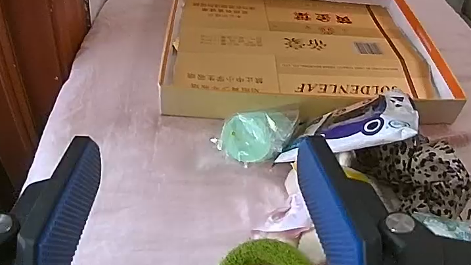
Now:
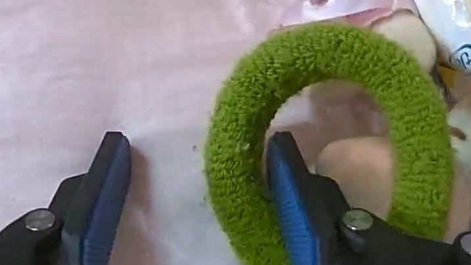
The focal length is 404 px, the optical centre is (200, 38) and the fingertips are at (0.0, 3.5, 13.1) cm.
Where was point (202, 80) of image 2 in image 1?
[213, 254]
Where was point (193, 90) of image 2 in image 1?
[207, 259]
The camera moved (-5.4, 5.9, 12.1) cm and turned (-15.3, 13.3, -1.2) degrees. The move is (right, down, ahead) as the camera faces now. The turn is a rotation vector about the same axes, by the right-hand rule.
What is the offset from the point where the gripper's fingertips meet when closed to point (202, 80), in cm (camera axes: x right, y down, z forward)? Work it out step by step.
Same point in image 1: (213, 254)
Lens distortion: noticeable, but triangulation still works here
Corrected for the turn = (213, 254) rotated by (15.3, -13.3, 1.2) degrees = (118, 132)
Parallax in x = 118 - 202 = -84 px
Pixels from centre = 118 - 200 = -82 px
Depth = (focal length * move right - pixels from centre * move ahead) / parallax = (404 * (-5.4) - (-82) * 12.1) / (-84) = (-2181.6 - (-992.2)) / (-84) = -1189.4 / (-84) = 14.2 cm
Right of the camera = (x - centre x) * depth / focal length = (202 - 200) * 14.2 / 404 = 0.1 cm
Down from the camera = (y - centre y) * depth / focal length = (80 - 38) * 14.2 / 404 = 1.5 cm
From the fingertips = (right, down, depth) - fingertips = (0.1, 1.5, 14.2) - (0.0, 3.5, 13.1) = (0.1, -2.0, 1.1) cm
Between the fingers? no
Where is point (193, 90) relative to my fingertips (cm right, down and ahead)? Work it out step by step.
Same point in image 1: (207, 259)
Lens distortion: noticeable, but triangulation still works here
Corrected for the turn = (207, 259) rotated by (15.3, -13.3, 1.2) degrees = (112, 136)
Parallax in x = 112 - 193 = -81 px
Pixels from centre = 112 - 200 = -88 px
Depth = (focal length * move right - pixels from centre * move ahead) / parallax = (404 * (-5.4) - (-88) * 12.1) / (-81) = (-2181.6 - (-1064.8)) / (-81) = -1116.8 / (-81) = 13.8 cm
Right of the camera = (x - centre x) * depth / focal length = (193 - 200) * 13.8 / 404 = -0.2 cm
Down from the camera = (y - centre y) * depth / focal length = (90 - 38) * 13.8 / 404 = 1.8 cm
From the fingertips = (right, down, depth) - fingertips = (-0.2, 1.8, 13.8) - (0.0, 3.5, 13.1) = (-0.2, -1.7, 0.7) cm
Between the fingers? maybe
